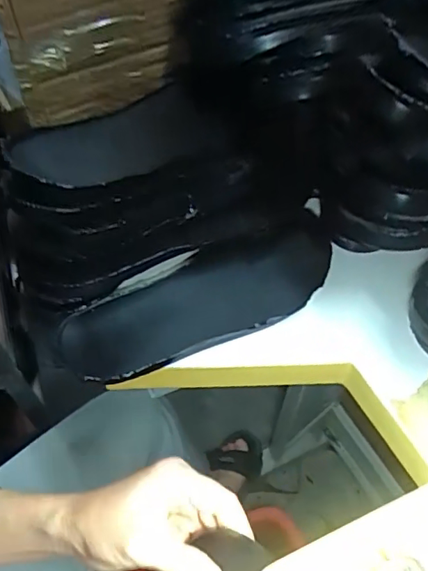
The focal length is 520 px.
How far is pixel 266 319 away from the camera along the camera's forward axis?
479 millimetres

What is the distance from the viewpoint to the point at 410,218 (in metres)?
0.429

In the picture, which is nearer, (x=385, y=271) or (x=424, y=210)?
(x=424, y=210)

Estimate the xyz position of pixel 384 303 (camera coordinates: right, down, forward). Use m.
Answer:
(0.165, 0.024, 0.521)

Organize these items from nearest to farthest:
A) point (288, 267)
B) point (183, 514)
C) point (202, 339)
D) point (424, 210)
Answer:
point (183, 514), point (424, 210), point (202, 339), point (288, 267)

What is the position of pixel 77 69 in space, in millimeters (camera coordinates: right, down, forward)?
(-133, -196, 576)

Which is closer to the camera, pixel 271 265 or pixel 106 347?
pixel 106 347

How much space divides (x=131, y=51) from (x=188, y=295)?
25.7cm

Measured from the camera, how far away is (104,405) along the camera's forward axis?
1.977 feet

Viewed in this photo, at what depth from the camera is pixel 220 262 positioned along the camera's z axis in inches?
20.76

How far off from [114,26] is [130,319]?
0.925ft

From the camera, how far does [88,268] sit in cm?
47.8

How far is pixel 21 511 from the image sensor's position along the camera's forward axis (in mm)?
318

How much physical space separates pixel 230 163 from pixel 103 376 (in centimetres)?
21.6

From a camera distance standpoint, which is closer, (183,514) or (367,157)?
(183,514)

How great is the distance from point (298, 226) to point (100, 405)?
0.974 feet

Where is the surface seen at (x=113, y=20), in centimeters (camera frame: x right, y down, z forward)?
(-9.5, -23.4, 57.1)

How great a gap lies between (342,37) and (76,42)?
9.75 inches

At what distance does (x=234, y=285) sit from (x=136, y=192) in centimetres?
12.0

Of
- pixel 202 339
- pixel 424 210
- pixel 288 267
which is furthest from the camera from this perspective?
pixel 288 267

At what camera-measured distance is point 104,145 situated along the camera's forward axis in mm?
473

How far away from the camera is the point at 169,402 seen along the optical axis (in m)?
0.586

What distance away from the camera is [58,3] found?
0.540 m
